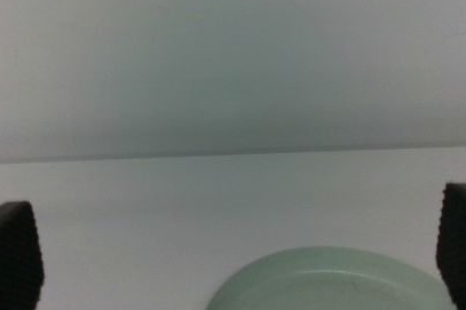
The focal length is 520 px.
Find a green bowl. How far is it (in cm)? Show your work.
Pixel: (331, 281)
Opposite edges: (228, 277), (434, 277)
Apparent size = 434 − 228 = 206 px
Real size ≈ 15.8 cm
Depth = focal length × real size ÷ apparent size = 520 × 15.8 ÷ 206 = 39.9 cm
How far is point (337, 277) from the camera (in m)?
0.42
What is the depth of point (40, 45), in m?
0.63
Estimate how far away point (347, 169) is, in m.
0.58
